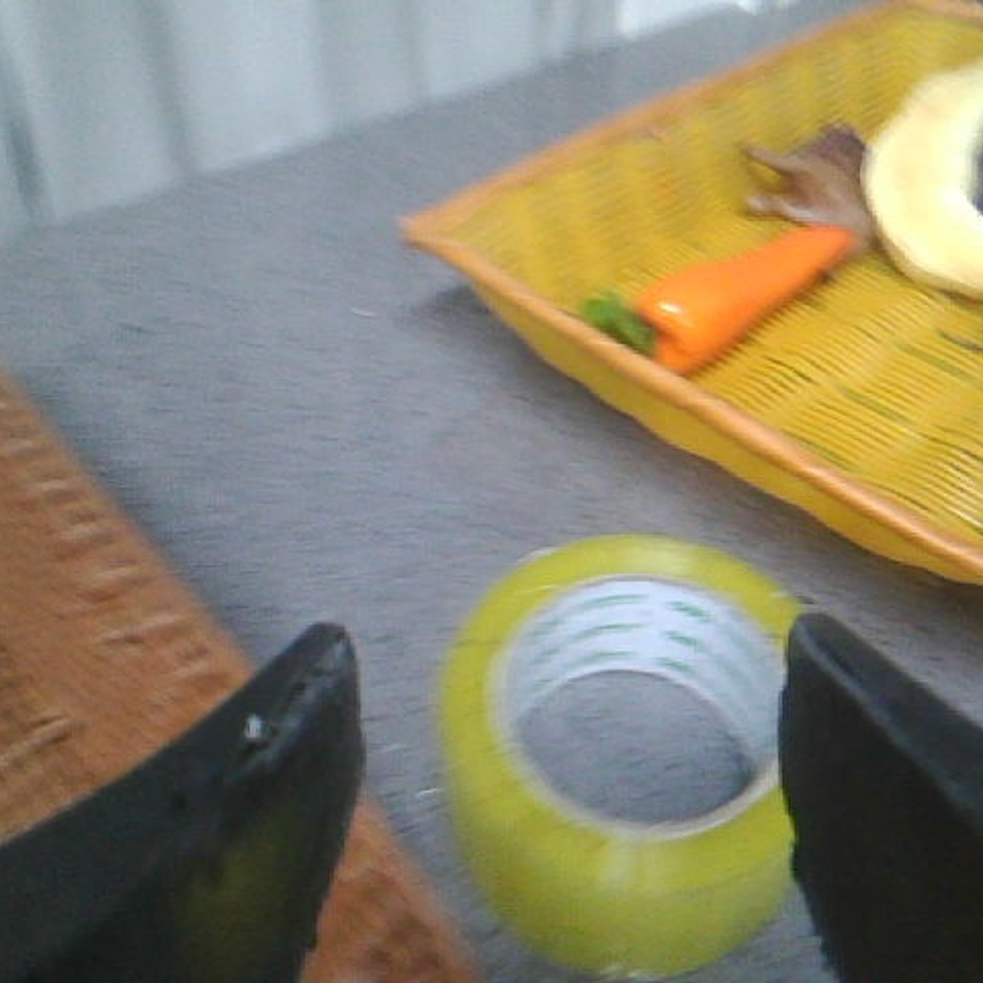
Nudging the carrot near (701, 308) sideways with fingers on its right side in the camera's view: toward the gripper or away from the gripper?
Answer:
toward the gripper
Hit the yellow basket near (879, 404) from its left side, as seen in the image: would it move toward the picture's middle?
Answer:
no
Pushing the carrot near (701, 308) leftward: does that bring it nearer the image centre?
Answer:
yes
